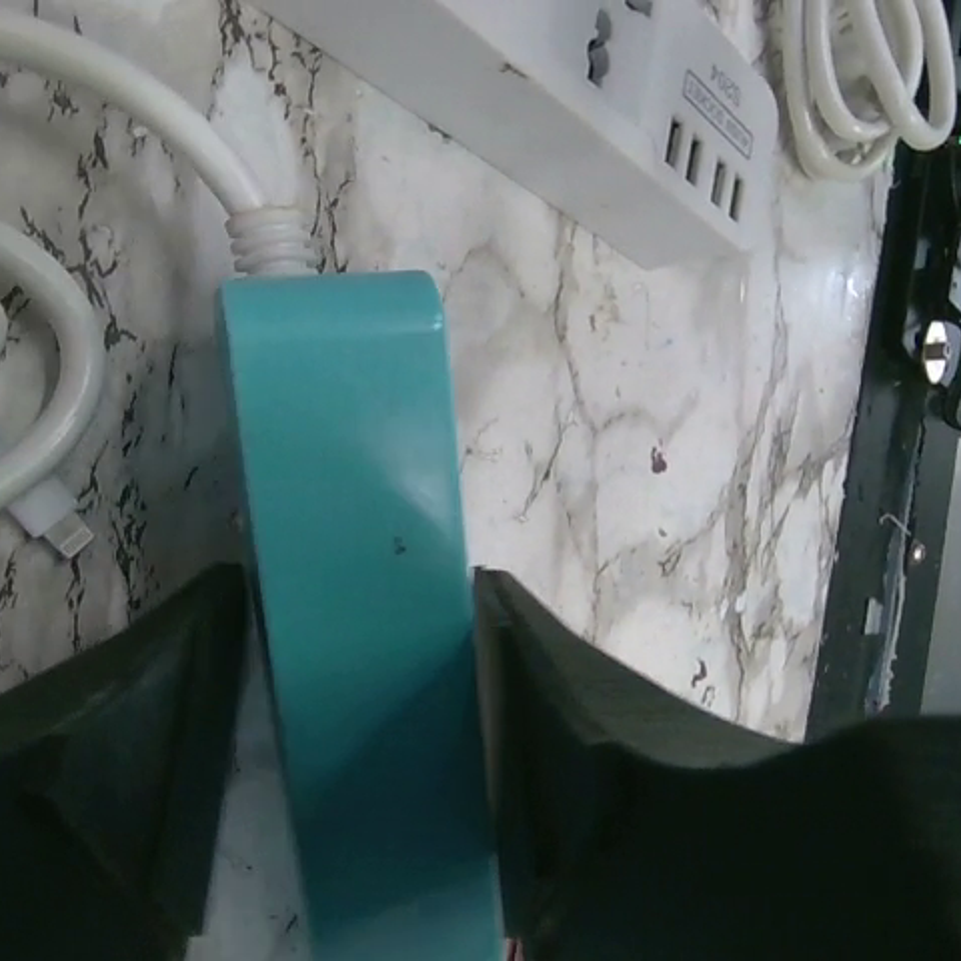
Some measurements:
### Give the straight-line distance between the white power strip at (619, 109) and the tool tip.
It's 12.2cm.

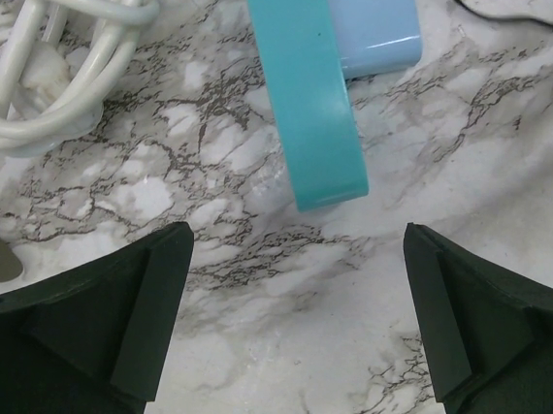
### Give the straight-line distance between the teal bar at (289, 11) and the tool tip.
It's 8.7cm.

